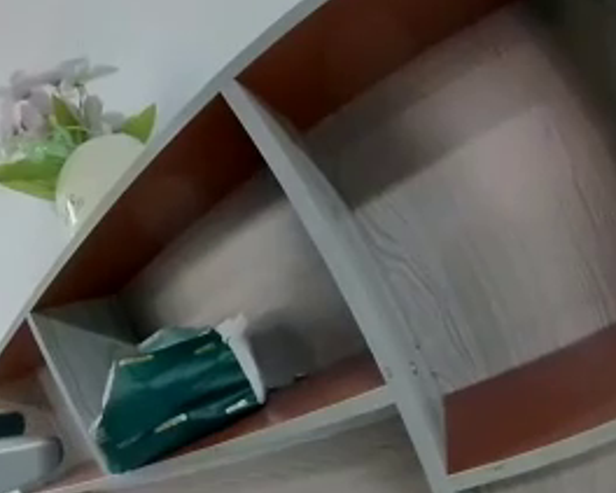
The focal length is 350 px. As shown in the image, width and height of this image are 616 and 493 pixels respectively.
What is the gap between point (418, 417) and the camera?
0.185 metres

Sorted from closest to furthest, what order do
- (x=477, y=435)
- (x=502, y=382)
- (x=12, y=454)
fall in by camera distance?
1. (x=12, y=454)
2. (x=477, y=435)
3. (x=502, y=382)

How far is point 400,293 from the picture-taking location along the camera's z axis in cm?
31.4

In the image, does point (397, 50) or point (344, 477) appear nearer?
point (397, 50)

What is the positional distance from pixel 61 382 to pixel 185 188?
23.6 cm

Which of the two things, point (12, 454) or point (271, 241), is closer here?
point (12, 454)

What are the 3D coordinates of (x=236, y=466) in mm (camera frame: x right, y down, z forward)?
(-77, 260, 361)

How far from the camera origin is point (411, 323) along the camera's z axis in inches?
12.19

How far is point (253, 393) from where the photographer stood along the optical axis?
279 mm

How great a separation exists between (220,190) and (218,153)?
0.068 m

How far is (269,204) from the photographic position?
357 millimetres

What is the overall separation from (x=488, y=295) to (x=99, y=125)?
15.21 inches

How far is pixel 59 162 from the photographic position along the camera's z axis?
295 mm

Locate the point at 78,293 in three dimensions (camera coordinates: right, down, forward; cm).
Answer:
(-25.8, 4.0, 34.6)

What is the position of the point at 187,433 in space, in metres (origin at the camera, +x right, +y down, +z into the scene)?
(-0.100, 0.158, 0.261)

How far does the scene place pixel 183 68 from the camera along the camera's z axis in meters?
0.383

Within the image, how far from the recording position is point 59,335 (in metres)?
0.316

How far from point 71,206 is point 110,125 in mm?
97

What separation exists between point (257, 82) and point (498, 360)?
0.926 feet

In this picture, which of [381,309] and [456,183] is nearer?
[381,309]

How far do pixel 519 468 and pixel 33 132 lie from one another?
45.9 centimetres

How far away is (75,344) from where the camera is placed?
32.7cm

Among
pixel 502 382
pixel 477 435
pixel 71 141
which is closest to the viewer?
pixel 477 435
